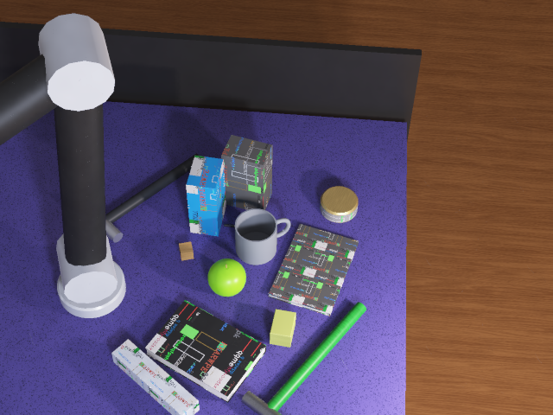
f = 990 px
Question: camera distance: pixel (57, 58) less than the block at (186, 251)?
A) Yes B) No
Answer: A

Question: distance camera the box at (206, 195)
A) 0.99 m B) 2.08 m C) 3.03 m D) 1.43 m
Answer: B

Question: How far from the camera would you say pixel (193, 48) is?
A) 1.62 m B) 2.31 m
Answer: B

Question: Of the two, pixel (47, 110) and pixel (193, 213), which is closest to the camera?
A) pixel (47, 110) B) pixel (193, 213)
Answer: A

